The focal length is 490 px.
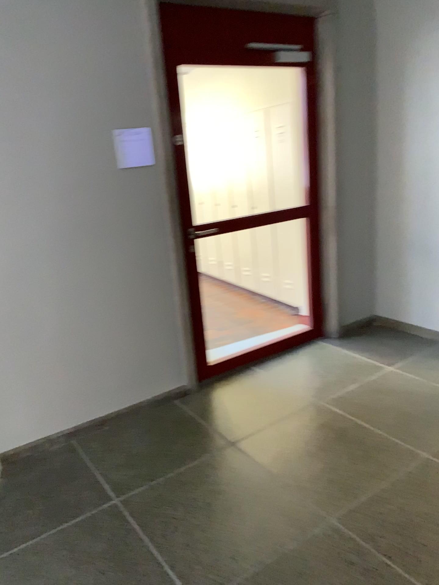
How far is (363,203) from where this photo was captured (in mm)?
3879

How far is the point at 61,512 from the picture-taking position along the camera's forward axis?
2.24 metres

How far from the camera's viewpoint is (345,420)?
9.05 ft

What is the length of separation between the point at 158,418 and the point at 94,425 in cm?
38

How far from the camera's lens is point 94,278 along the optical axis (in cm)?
277

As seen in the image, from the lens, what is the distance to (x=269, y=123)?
14.3 feet

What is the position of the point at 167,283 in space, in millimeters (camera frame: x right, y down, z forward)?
(-322, -17, 3033)

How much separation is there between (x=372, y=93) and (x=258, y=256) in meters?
1.88

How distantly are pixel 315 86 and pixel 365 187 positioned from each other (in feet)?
2.85

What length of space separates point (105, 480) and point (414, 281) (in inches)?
107

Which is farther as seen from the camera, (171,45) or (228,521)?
(171,45)

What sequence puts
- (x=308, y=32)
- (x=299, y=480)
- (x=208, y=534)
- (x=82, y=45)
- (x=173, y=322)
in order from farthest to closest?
(x=308, y=32), (x=173, y=322), (x=82, y=45), (x=299, y=480), (x=208, y=534)

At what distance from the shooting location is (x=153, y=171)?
9.33 feet

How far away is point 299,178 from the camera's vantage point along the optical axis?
3773mm

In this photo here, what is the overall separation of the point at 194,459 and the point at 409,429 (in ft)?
3.82

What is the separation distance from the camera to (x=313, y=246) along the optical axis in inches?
154

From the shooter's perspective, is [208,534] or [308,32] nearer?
[208,534]

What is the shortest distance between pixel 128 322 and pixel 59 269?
53cm

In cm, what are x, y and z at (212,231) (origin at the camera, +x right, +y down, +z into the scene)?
(-4, -39, 339)

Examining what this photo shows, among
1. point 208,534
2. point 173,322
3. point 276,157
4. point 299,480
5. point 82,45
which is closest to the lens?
point 208,534

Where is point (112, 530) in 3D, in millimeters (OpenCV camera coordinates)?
(-460, 1056, 2098)

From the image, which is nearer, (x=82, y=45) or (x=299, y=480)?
(x=299, y=480)

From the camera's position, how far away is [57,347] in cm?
273
